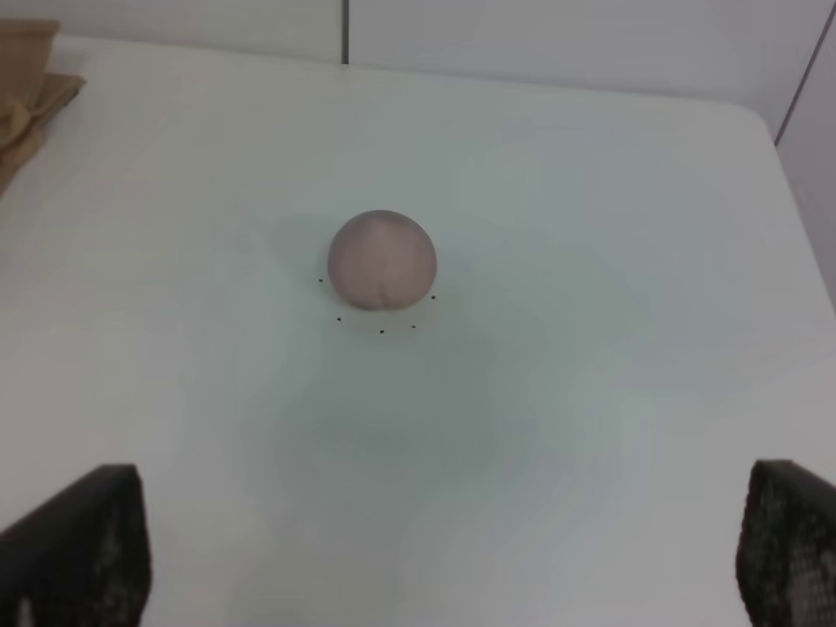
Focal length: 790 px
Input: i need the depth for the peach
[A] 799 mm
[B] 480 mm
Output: B
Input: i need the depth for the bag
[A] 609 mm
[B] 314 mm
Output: A
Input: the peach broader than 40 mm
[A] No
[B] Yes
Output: B
